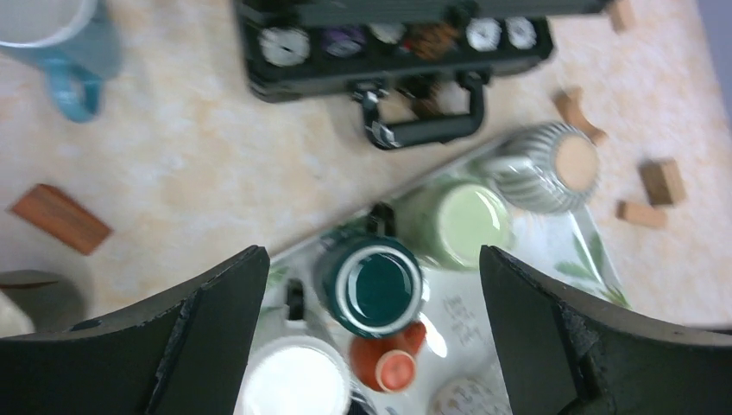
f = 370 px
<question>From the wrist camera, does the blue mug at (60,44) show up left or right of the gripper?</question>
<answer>I'd say left.</answer>
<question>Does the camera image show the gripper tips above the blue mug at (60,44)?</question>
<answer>No.</answer>
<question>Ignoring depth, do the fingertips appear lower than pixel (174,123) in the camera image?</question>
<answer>Yes.</answer>
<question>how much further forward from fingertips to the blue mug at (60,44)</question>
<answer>Approx. 15.3 centimeters.</answer>
